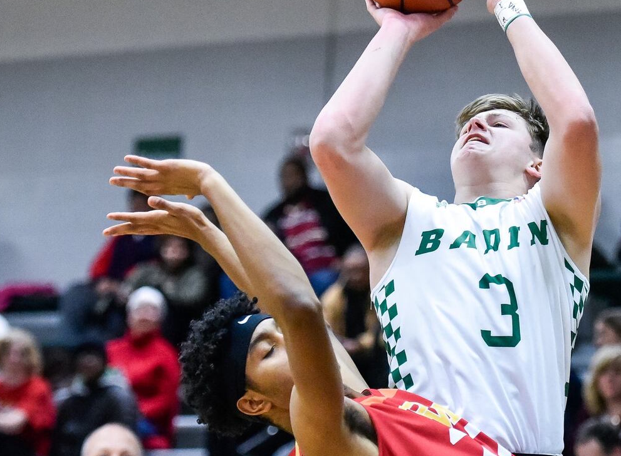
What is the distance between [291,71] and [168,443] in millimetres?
8334

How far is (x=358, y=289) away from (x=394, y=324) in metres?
10.1

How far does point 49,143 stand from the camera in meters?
26.9

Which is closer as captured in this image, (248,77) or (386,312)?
(386,312)

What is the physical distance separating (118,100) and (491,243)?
68.6 feet

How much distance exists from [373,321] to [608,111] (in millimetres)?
7391

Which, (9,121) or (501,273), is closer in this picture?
(501,273)

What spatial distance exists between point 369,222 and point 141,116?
2057 centimetres

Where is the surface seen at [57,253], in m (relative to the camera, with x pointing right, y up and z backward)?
(-2.72, -0.28, -26.54)

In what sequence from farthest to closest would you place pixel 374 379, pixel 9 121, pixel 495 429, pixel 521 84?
pixel 9 121 > pixel 521 84 > pixel 374 379 > pixel 495 429

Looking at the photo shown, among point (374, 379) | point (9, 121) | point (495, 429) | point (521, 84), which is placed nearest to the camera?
point (495, 429)

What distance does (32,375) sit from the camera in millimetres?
16815

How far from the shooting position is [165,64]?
1029 inches

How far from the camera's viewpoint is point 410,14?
6089 mm

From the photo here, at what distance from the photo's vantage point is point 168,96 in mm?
26097

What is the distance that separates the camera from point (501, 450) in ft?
17.4

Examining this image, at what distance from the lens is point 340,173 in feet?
18.3

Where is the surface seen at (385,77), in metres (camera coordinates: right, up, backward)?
(0.17, 0.35, -5.67)

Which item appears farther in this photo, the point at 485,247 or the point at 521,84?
the point at 521,84

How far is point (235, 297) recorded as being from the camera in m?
5.61

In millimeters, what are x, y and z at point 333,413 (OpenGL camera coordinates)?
(44, -358, -4762)

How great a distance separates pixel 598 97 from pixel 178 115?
5.30 meters

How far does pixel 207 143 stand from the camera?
2559 cm
